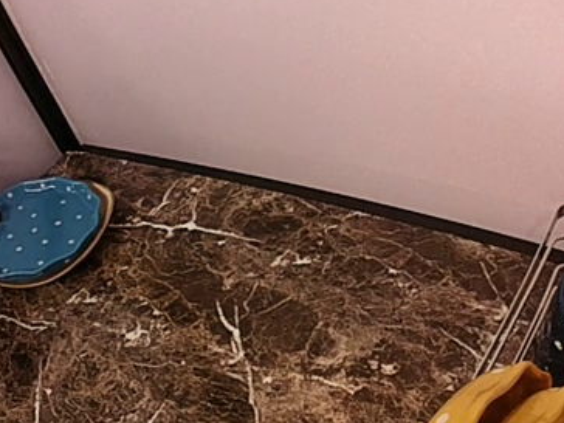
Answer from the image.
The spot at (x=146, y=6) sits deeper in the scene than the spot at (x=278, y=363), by 0.115 meters.
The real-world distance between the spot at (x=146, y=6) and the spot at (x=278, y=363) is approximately 0.428 meters.
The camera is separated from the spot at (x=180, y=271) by 0.585 meters.
